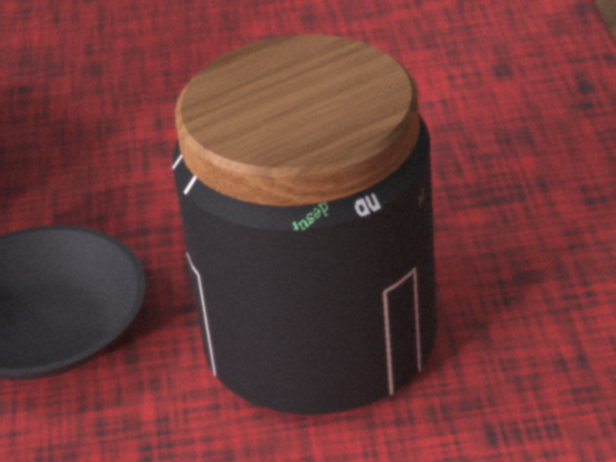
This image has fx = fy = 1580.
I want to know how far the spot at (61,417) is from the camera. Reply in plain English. Depth: 555 millimeters.
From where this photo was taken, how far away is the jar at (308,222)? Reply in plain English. That's 486 millimeters.
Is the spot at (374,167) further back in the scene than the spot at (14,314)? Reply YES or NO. NO
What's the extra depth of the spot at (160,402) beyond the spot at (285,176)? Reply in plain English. Close to 79 millimeters.
